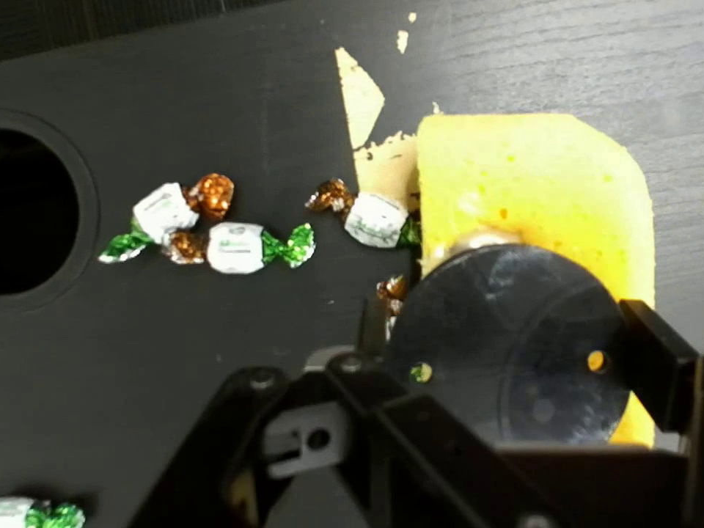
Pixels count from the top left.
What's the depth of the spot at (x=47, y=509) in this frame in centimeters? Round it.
25 cm

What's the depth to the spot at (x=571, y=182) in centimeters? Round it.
17 cm

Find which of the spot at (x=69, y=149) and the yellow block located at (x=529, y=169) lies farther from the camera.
the spot at (x=69, y=149)

